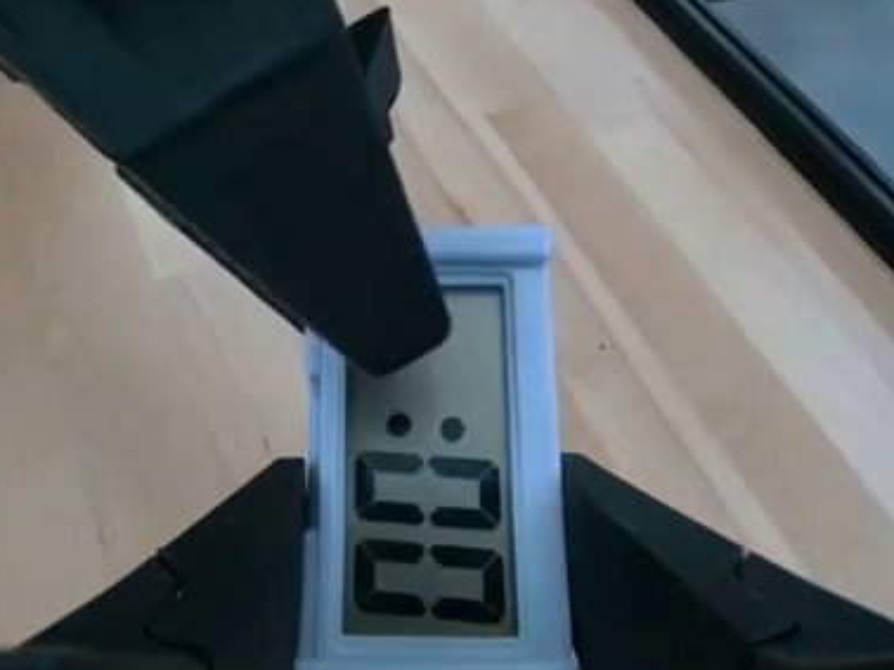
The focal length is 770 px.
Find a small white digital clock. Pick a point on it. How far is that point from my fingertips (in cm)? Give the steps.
Where the fingertips would meet: pixel (439, 494), depth ≈ 10.9 cm
Small white digital clock: pixel (438, 628), depth ≈ 9.6 cm
Ahead = object depth - fingertip depth = 9.6 - 10.9 = -1.3 cm
Right of the fingertips ≈ -0.1 cm
Down from the fingertips ≈ 1.5 cm
Straight-line distance = sqrt(ahead^2 + right^2 + down^2) = sqrt((-1.3)^2 + (-0.1)^2 + 1.5^2) = 2.0 cm
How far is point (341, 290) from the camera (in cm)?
8.7
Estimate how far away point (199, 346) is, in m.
0.308
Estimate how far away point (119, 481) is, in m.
0.273
